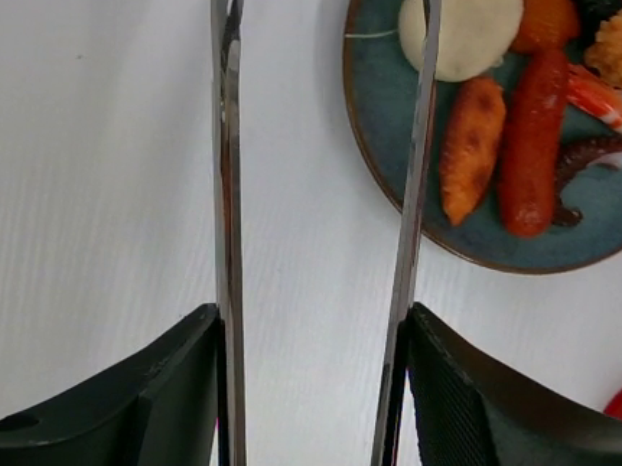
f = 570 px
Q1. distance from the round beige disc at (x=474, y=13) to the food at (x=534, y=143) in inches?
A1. 2.8 inches

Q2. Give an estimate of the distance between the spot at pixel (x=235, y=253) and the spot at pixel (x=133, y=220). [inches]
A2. 2.1 inches

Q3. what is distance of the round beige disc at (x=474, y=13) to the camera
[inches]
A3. 10.2 inches

